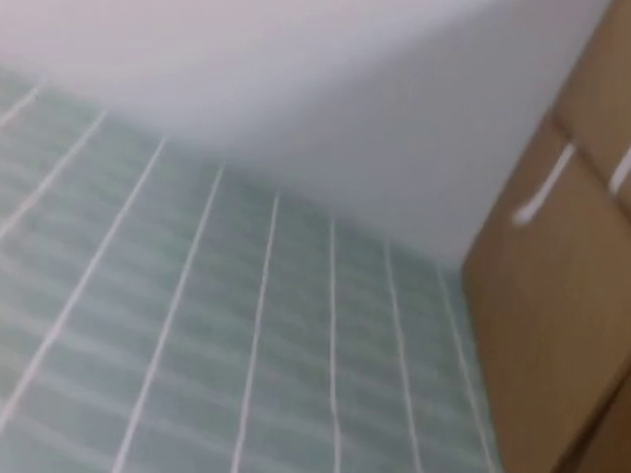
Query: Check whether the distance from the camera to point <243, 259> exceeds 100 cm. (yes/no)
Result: no
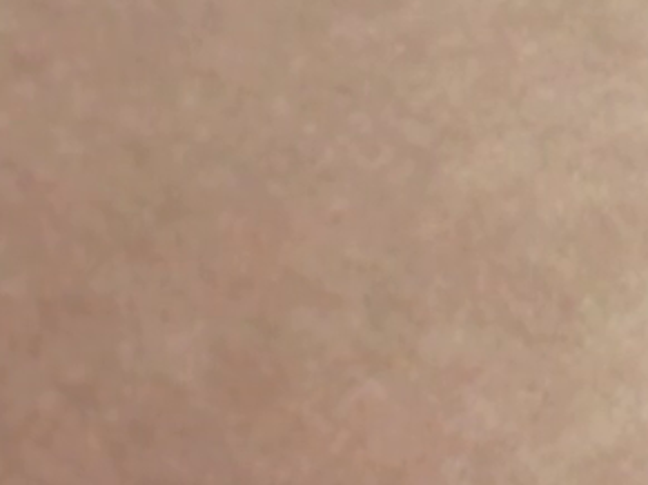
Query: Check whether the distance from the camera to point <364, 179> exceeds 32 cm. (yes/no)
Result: no
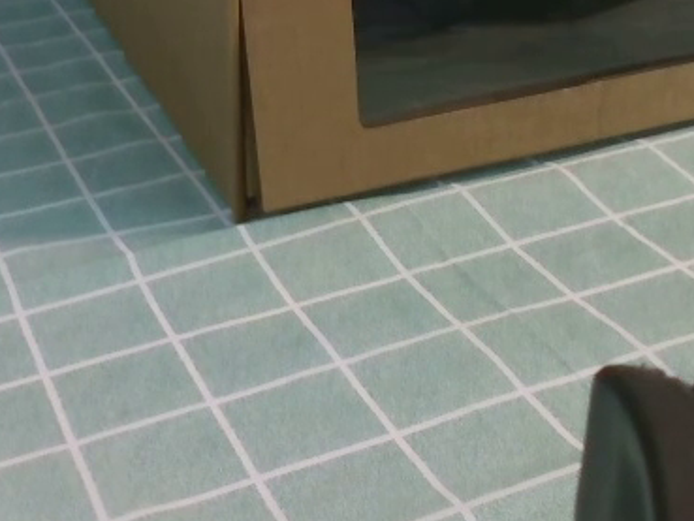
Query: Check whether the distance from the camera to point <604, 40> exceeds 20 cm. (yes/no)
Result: yes
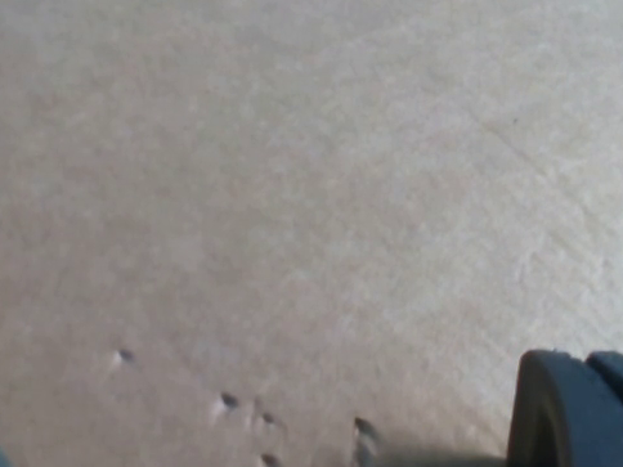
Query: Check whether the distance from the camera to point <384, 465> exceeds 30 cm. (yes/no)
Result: no
